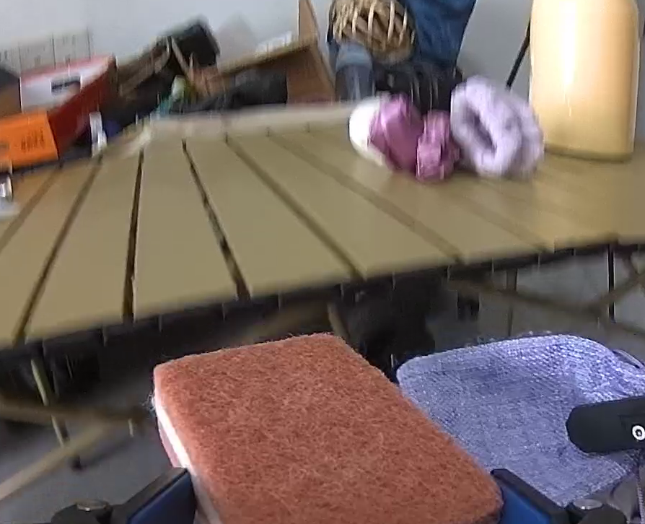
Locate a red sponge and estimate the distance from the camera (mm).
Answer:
[321,466], 125 mm

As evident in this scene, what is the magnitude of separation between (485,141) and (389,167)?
96 millimetres

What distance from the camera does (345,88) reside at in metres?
0.949

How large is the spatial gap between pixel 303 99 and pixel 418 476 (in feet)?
2.887

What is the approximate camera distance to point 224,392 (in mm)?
150

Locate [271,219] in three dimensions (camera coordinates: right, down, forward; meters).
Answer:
(-0.035, -0.030, 0.376)

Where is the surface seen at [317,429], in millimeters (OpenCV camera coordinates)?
(-2, 44, 138)

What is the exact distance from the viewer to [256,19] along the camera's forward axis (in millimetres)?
1232

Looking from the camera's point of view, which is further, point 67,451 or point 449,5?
point 449,5

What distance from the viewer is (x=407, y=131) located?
1.499ft

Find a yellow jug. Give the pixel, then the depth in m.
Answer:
(588,37), 0.532 m

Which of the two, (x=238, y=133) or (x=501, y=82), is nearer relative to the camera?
(x=238, y=133)

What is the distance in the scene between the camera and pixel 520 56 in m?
1.258

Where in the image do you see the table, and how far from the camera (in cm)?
(274, 224), 36.6 cm

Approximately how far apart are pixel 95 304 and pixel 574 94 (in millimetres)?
552

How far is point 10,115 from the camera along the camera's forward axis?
3.069 feet

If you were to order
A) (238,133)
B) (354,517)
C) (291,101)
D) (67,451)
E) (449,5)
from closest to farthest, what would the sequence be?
(354,517), (67,451), (238,133), (291,101), (449,5)

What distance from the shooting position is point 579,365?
188 millimetres

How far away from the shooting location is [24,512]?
73.0 centimetres

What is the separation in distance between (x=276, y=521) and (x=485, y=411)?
0.380 feet
